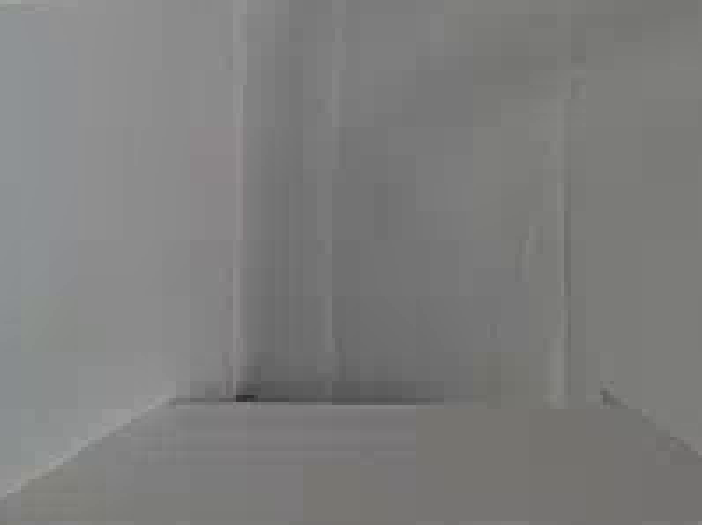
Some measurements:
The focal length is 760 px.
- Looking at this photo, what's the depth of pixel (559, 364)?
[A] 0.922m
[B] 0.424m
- [A] 0.922m
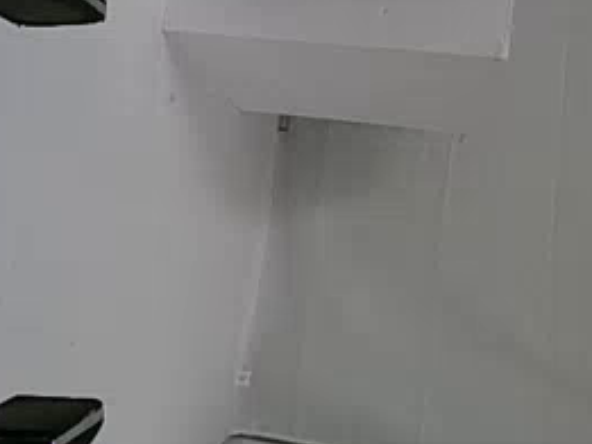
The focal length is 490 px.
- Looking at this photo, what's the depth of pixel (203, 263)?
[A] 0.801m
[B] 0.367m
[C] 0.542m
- [A] 0.801m
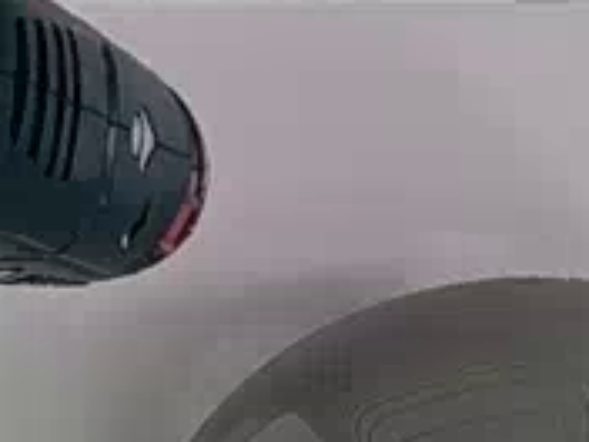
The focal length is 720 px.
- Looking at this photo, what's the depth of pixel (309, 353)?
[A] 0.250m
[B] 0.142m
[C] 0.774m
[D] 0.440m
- [A] 0.250m
